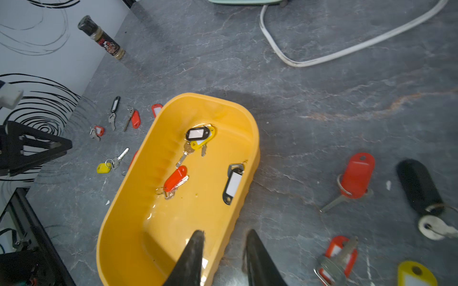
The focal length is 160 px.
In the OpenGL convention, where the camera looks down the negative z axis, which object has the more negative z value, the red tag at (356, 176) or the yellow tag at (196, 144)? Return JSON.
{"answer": "the yellow tag"}

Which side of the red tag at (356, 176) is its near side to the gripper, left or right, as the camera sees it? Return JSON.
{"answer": "left"}

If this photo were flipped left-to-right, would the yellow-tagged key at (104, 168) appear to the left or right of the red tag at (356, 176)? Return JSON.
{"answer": "right"}

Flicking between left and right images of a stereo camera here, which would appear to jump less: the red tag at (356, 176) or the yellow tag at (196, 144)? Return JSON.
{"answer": "the yellow tag"}

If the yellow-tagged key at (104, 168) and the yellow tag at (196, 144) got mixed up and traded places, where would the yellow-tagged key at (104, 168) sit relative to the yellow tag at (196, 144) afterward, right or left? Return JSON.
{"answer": "right"}

